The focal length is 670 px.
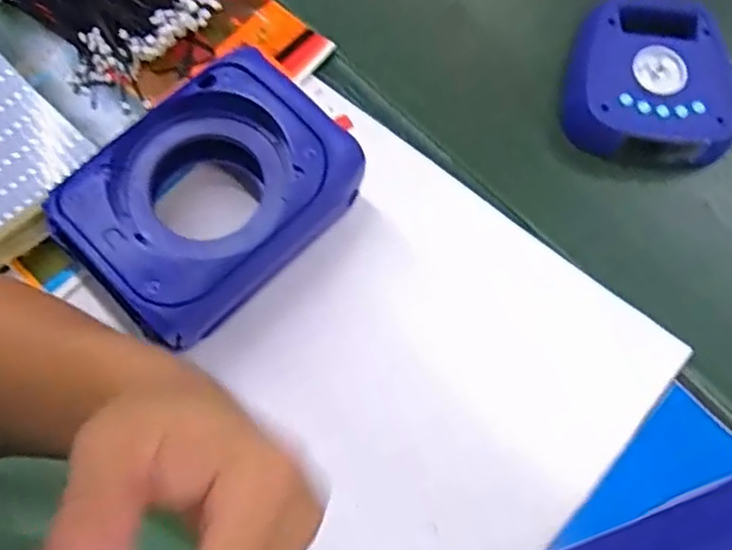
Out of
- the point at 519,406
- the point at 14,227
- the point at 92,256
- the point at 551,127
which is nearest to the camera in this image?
the point at 92,256

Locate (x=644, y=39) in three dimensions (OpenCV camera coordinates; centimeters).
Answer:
(26.9, -22.7, 64.5)

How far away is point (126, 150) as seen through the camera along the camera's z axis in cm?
54.1

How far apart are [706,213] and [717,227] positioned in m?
0.017

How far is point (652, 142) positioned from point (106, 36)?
53.3 centimetres

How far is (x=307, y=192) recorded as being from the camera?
535 millimetres

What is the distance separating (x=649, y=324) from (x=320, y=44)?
40.7 centimetres

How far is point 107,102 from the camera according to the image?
652mm

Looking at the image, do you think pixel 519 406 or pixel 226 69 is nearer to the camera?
pixel 226 69

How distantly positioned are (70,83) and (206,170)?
165 mm

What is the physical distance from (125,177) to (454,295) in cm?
32.0

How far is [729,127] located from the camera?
629mm

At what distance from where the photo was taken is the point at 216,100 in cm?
54.8

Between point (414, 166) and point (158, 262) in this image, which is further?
point (414, 166)

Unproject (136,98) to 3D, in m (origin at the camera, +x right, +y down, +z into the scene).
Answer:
(-0.226, -0.174, 0.656)

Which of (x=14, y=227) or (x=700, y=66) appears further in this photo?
(x=700, y=66)

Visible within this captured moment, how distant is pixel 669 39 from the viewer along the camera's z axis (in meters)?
0.642

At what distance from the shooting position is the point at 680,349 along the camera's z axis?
0.583 m

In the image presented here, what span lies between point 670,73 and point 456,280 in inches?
11.19

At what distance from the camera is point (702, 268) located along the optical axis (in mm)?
668

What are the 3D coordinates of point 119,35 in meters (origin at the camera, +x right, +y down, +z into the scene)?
(-0.238, -0.232, 0.643)

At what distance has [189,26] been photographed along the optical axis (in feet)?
2.167

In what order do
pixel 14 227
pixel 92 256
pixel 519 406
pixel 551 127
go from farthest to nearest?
pixel 551 127
pixel 519 406
pixel 14 227
pixel 92 256
